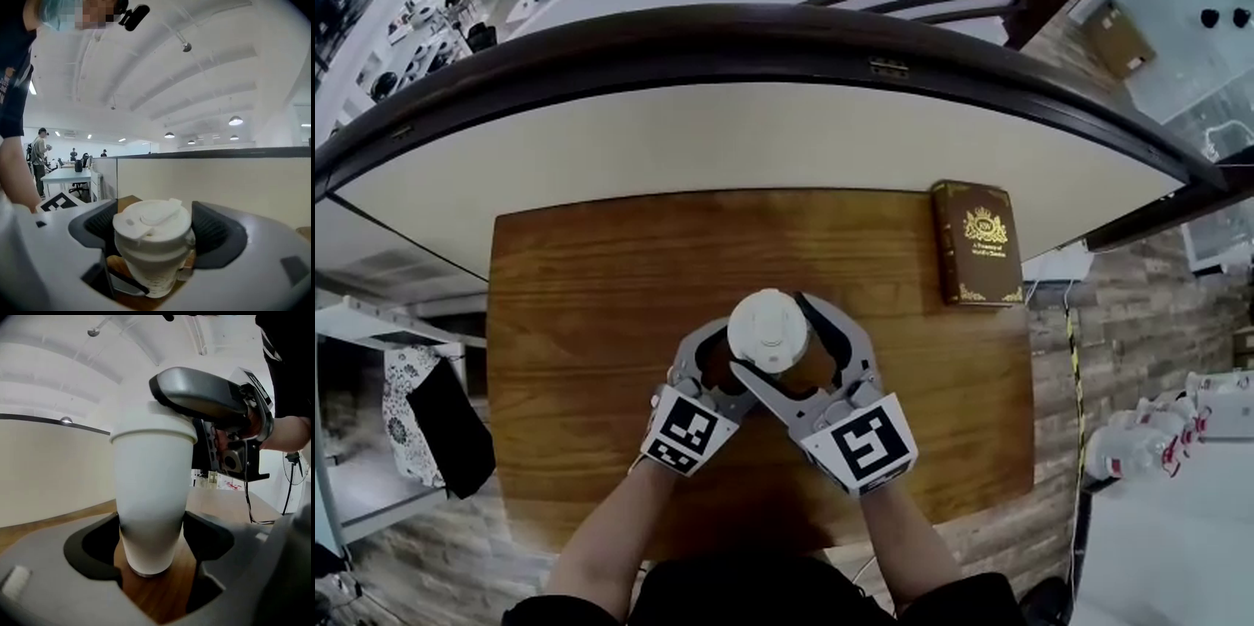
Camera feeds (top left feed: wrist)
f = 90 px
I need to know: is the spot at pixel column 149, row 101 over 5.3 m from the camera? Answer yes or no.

no

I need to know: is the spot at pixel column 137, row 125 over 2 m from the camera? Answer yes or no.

yes

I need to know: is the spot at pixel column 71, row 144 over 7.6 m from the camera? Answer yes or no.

no

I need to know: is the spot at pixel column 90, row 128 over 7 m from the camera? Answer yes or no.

no

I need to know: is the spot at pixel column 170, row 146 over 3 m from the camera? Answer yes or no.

yes

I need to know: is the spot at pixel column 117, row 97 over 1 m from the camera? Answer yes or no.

yes

